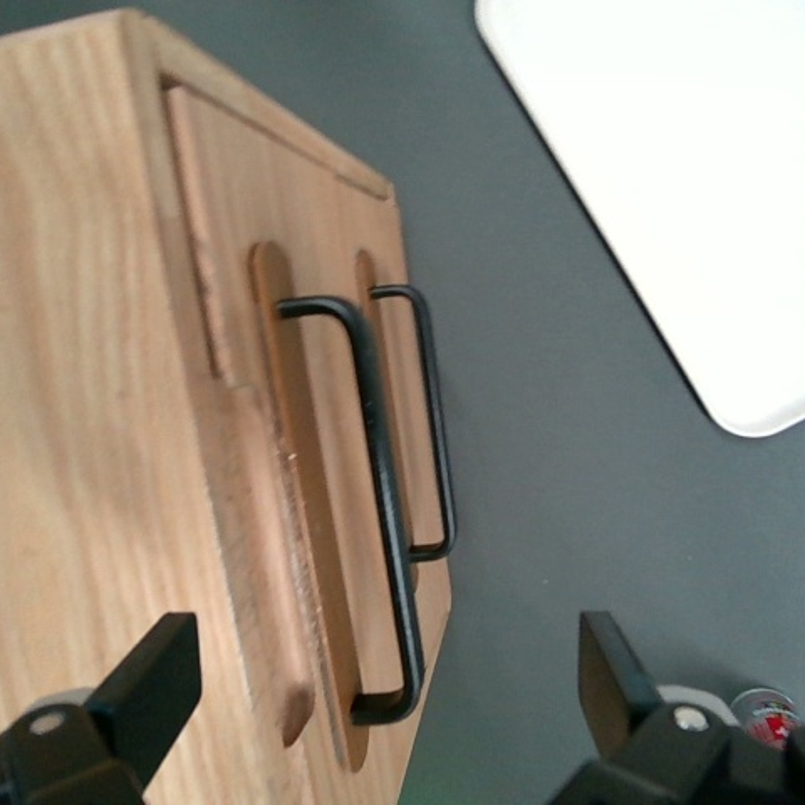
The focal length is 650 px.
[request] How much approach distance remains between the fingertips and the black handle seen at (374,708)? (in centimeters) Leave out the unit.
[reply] 9.0
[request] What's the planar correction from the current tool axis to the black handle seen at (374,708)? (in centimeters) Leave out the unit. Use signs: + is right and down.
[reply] -0.9, 8.0
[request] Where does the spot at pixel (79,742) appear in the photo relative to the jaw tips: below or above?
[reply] below
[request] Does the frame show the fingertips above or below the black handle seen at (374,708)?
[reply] above
